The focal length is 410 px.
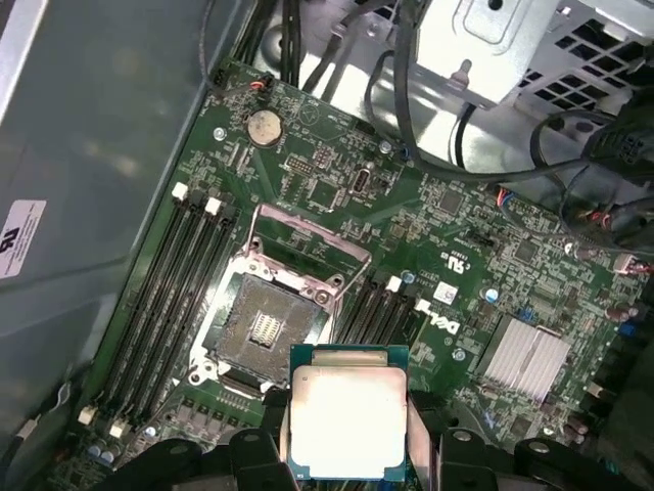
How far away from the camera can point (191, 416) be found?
258 millimetres

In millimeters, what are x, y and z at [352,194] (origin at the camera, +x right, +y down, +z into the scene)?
(16, -34, 251)

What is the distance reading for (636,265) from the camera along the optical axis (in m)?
0.26

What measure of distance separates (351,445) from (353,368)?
0.093 ft

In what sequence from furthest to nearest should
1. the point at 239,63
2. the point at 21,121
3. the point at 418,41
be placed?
the point at 239,63 → the point at 418,41 → the point at 21,121

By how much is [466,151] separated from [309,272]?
129mm

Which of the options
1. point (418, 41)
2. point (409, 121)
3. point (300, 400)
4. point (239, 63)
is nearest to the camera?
point (300, 400)

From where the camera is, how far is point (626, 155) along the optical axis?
0.563 feet

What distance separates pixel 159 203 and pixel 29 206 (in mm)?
111

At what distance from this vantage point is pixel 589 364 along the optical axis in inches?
10.51

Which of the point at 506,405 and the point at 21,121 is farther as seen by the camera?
the point at 506,405

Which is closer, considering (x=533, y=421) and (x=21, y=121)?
(x=21, y=121)

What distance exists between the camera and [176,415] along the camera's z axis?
0.26 metres

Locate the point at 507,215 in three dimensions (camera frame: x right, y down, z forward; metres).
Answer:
(0.108, -0.021, 0.240)

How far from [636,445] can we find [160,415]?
0.28m

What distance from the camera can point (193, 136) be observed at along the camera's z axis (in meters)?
0.24

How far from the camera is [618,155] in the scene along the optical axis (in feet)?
0.59

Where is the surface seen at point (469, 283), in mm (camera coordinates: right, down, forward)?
(92, 21, 259)

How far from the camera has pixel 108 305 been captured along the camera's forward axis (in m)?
0.25

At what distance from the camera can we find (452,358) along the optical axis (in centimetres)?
26.3

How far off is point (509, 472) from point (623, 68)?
7.82 inches

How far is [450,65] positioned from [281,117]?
0.365 feet

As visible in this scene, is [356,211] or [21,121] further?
[356,211]
